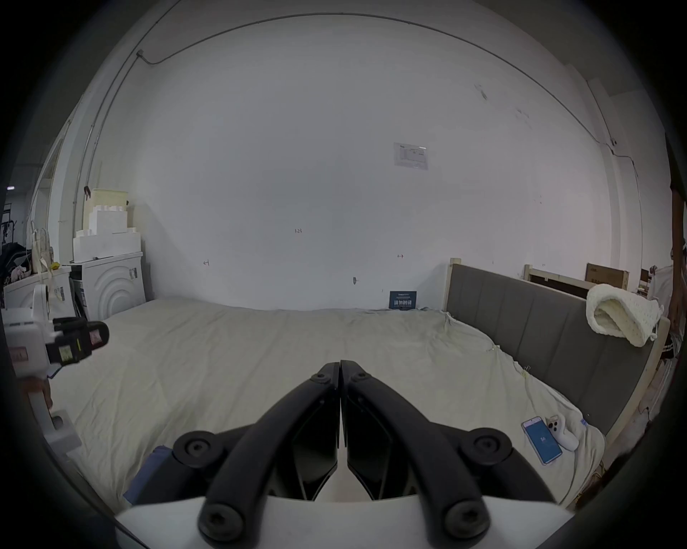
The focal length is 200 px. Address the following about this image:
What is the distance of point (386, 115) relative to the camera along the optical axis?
103.8 centimetres

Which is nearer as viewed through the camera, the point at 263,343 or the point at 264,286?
the point at 263,343

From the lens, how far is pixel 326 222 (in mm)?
1153

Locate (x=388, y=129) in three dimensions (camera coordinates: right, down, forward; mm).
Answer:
(283, -922, 1059)

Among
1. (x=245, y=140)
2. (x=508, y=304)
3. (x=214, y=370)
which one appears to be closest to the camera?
(x=214, y=370)

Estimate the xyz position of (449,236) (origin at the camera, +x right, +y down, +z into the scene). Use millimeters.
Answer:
(681, -250, 1193)

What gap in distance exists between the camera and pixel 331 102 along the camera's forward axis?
1.008 metres

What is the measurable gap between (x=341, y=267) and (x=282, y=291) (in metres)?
0.388

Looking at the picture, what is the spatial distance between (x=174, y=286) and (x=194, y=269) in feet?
0.846

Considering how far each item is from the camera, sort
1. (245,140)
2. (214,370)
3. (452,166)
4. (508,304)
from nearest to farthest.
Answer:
1. (214,370)
2. (508,304)
3. (245,140)
4. (452,166)

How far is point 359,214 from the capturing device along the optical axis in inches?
45.34

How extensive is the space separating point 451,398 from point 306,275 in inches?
38.51

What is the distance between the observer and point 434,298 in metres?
1.260

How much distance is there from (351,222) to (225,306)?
3.064ft

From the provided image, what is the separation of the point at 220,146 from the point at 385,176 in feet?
3.668

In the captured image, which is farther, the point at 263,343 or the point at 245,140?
the point at 245,140

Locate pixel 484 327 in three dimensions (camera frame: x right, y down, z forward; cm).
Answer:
(63.2, 23.5, 75.8)

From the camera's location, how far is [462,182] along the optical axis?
3.713ft

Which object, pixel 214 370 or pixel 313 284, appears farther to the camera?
pixel 313 284

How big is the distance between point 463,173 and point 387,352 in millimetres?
1247

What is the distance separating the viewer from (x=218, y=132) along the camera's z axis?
3.286 ft

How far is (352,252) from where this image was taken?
118.9cm

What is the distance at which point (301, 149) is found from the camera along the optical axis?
106.7cm
